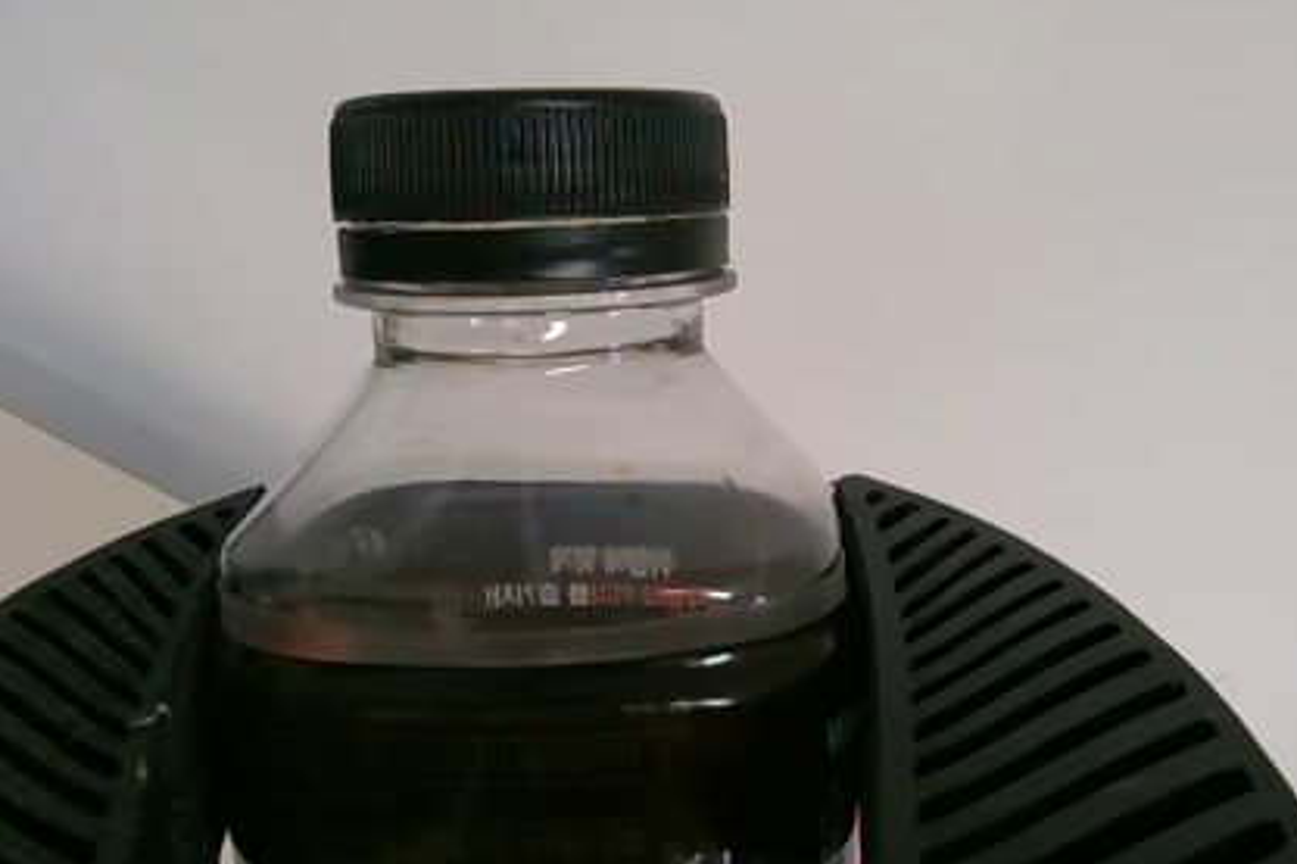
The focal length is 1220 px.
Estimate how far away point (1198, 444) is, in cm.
62.7
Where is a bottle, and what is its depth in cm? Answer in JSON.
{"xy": [537, 712], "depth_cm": 9.2}
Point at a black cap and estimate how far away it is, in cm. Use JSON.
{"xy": [572, 188], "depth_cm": 10.0}
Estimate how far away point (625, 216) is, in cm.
10.2
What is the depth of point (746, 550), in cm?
9.9
